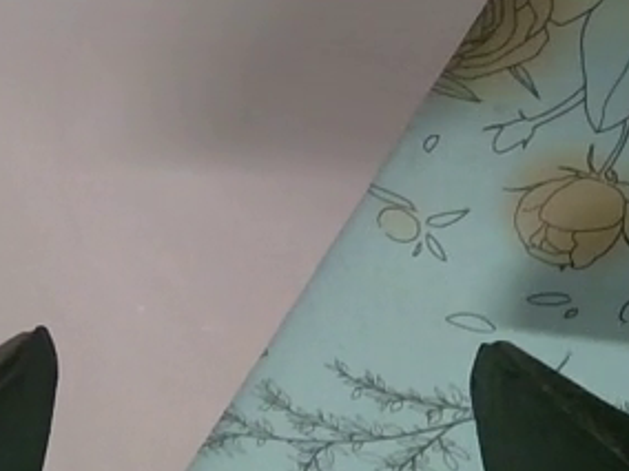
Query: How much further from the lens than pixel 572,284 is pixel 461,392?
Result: 0.027 m
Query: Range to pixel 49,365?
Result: 0.145 m
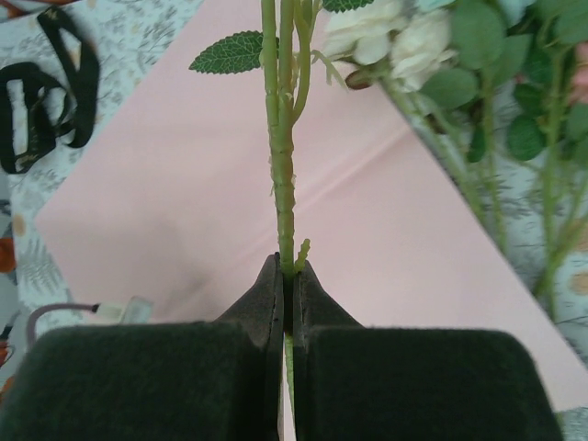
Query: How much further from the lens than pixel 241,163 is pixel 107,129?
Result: 0.089 m
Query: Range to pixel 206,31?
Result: 0.413 m
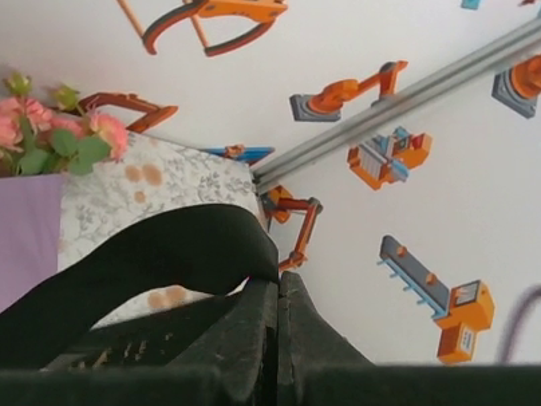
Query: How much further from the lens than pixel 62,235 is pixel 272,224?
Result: 0.443 m
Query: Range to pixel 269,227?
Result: 1.117 m
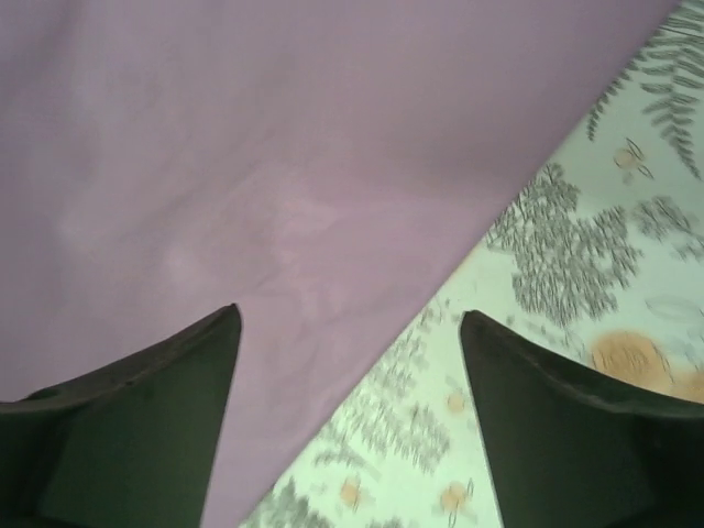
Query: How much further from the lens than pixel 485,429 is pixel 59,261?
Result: 0.215 m
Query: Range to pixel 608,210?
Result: 0.187 m
